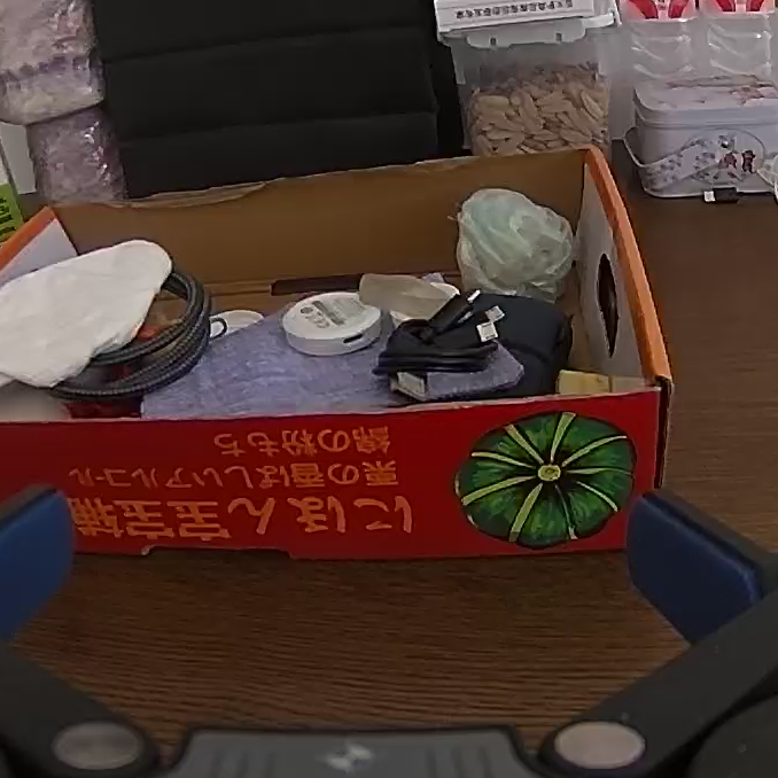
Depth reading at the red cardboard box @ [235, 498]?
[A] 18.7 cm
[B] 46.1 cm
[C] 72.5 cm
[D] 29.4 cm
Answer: [D]
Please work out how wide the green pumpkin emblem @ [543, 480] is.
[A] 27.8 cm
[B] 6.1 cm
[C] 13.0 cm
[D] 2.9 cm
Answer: [B]
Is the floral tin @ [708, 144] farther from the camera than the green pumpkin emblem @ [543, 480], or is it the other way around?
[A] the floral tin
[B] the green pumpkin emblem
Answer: [A]
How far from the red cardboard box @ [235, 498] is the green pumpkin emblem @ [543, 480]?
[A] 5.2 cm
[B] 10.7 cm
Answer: [B]
